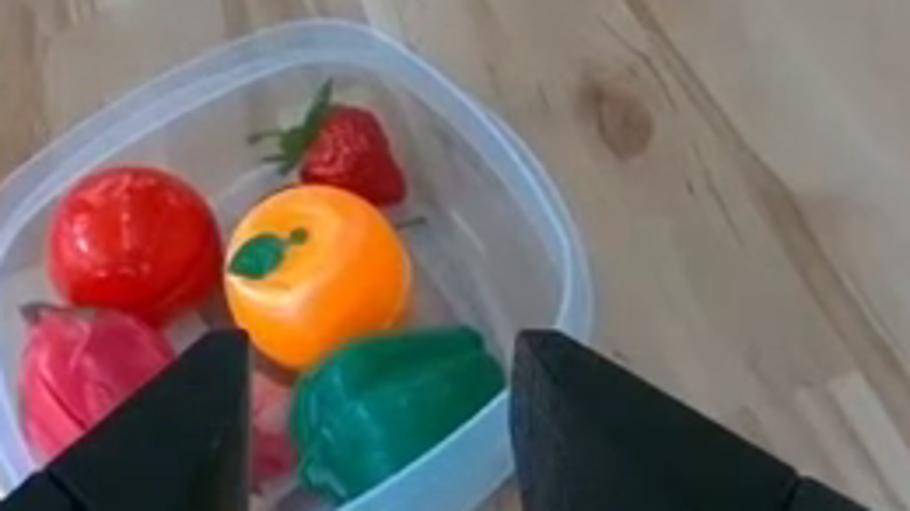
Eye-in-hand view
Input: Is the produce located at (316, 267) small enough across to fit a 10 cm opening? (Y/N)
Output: Y.
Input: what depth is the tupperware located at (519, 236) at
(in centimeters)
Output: Approximately 35.6 cm.
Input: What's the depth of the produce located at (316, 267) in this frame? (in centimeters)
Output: Approximately 29.3 cm.
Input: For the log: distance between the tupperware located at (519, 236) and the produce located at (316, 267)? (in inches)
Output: Approximately 3.6 in.
